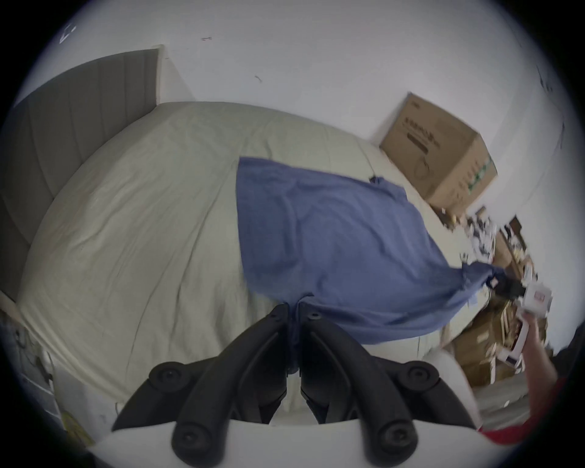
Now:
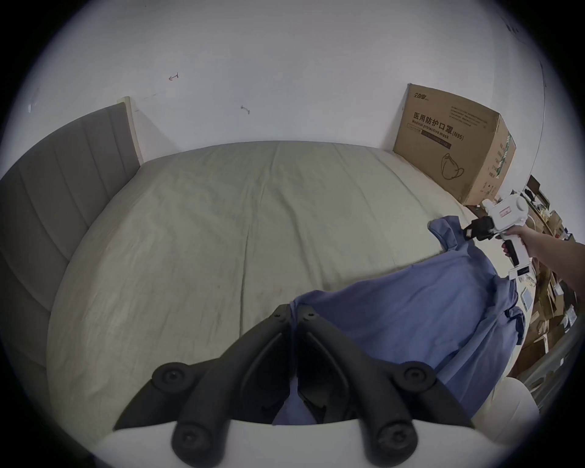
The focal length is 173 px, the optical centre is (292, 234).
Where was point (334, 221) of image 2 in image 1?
[297, 165]
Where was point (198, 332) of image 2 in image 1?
[187, 196]
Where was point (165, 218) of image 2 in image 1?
[178, 139]
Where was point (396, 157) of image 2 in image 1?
[379, 151]
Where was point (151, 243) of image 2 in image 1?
[165, 151]
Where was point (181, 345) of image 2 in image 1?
[172, 202]
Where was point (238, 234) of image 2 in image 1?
[229, 156]
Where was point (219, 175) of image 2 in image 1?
[224, 123]
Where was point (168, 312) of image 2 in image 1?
[169, 185]
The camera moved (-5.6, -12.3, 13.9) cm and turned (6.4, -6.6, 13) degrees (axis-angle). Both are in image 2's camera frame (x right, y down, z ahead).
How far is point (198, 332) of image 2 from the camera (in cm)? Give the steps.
Match in image 1: (187, 196)
Lens distortion: too large to triangulate
Depth ≈ 18.1 cm
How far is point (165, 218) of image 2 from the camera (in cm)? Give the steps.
Match in image 1: (178, 139)
Lens distortion: too large to triangulate
Depth ≈ 33.3 cm
